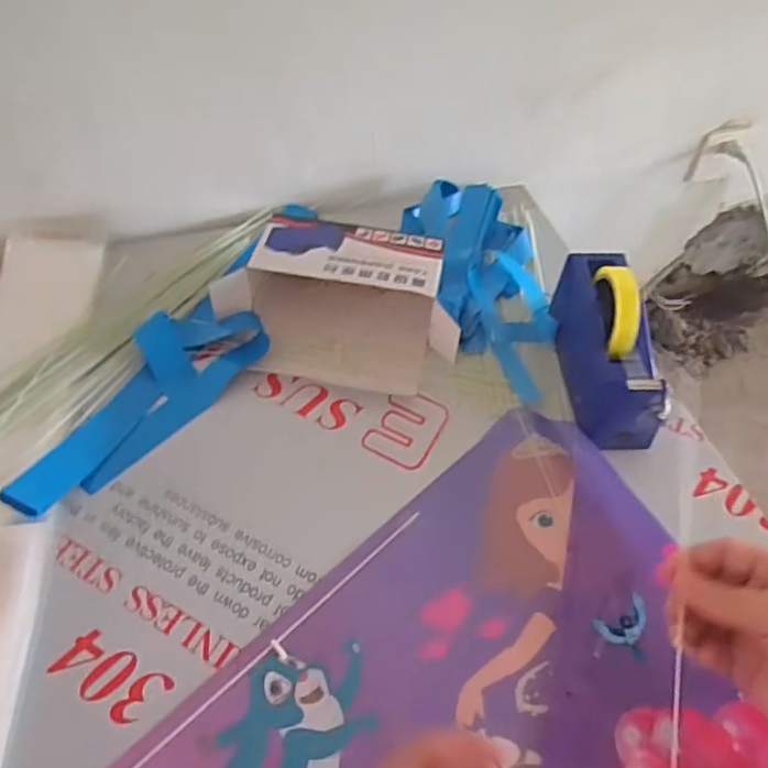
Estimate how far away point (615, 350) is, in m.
0.656
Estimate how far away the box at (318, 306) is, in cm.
75.5
